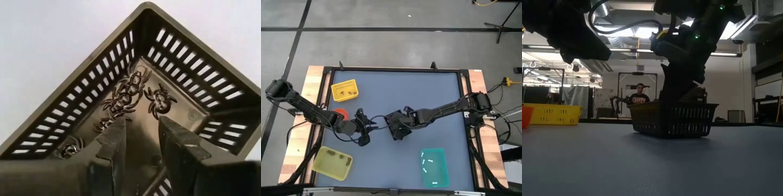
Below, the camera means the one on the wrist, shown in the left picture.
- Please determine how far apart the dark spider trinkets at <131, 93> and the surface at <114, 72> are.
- About 26 mm.
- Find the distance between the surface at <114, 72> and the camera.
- About 148 mm.
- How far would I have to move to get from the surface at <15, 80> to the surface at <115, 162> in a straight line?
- About 141 mm.
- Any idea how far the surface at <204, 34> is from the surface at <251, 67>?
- About 55 mm.
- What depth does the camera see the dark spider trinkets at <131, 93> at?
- About 161 mm.
